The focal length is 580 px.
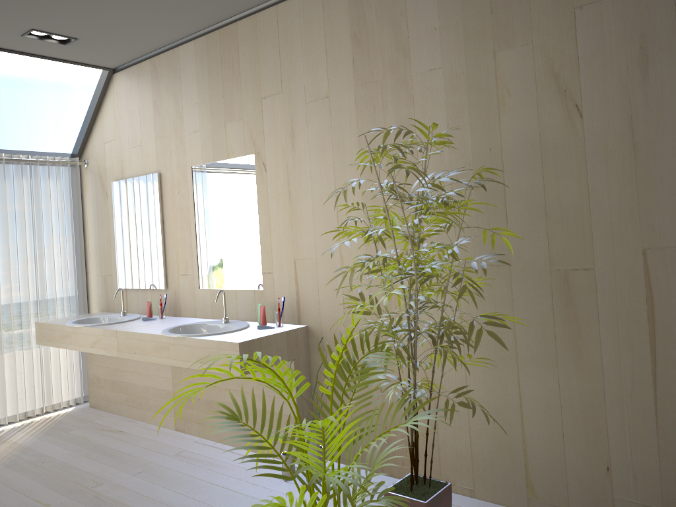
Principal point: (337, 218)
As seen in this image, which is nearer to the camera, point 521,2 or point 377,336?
point 377,336

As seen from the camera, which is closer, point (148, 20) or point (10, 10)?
point (10, 10)

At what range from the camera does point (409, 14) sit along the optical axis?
2958mm

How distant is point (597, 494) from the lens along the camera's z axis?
244cm

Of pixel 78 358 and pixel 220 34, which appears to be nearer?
pixel 220 34

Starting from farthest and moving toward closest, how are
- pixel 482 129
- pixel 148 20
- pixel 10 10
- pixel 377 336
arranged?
pixel 148 20 > pixel 10 10 > pixel 482 129 > pixel 377 336

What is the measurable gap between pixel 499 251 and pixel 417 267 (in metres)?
0.65

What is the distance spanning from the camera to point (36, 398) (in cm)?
465

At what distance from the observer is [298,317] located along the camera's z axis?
3.50 meters

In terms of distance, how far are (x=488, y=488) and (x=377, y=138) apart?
1800 mm

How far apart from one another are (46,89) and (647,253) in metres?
14.7

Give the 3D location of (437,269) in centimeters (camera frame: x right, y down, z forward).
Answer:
(38, 19, 223)

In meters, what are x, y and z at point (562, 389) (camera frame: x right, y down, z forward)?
(0.97, 0.74, 2.52)

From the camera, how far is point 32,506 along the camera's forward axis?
304 centimetres

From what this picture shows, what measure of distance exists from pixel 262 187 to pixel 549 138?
1.81 m

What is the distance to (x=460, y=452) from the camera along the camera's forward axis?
2838mm

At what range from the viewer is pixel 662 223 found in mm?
2259

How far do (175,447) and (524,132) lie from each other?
9.48 ft

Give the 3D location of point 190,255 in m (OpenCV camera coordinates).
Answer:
(-1.05, 0.26, 4.16)

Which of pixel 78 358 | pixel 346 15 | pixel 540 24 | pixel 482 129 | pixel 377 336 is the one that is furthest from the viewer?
pixel 78 358

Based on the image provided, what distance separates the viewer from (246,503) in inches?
114

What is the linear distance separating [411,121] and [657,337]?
147 centimetres

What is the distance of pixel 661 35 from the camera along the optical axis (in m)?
2.25
